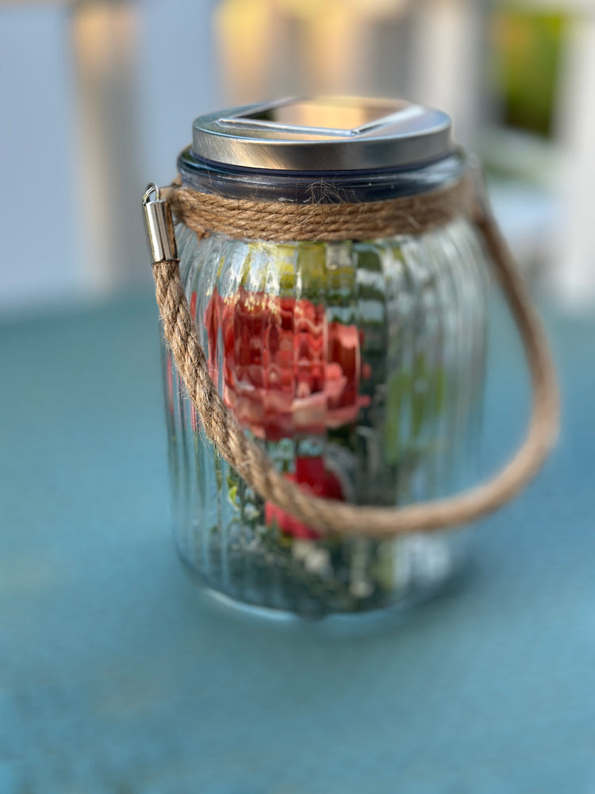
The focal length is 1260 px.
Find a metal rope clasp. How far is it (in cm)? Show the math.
Position in the image: (159, 226)
Endpoints: (150, 183), (166, 260)
Apparent size = sqrt((166 - 150)^2 + (260 - 183)^2) = 79 px
Actual size: about 2.3 cm
Distance = focal length * actual size / apparent size = 1260 * 2.3 / 79 = 36.7 cm
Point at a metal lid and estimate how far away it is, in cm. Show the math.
Position in the image: (323, 135)
Endpoints: (192, 137), (449, 132)
Apparent size = sqrt((449 - 192)^2 + (137 - 132)^2) = 257 px
Actual size: about 7.4 cm
Distance = focal length * actual size / apparent size = 1260 * 7.4 / 257 = 36.3 cm
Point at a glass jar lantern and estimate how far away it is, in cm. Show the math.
Position in the image: (330, 356)
Endpoints: (318, 614), (338, 102)
Apparent size = sqrt((338 - 318)^2 + (614 - 102)^2) = 512 px
Actual size: about 16.0 cm
Distance = focal length * actual size / apparent size = 1260 * 16.0 / 512 = 39.4 cm
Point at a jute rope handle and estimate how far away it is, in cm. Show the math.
Position in the image: (355, 229)
Endpoints: (145, 197), (529, 479)
Apparent size = sqrt((529 - 145)^2 + (479 - 197)^2) = 476 px
Actual size: about 14.2 cm
Distance = focal length * actual size / apparent size = 1260 * 14.2 / 476 = 37.6 cm
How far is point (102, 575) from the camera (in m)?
0.44
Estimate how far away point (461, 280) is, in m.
0.41
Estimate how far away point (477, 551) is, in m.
0.46
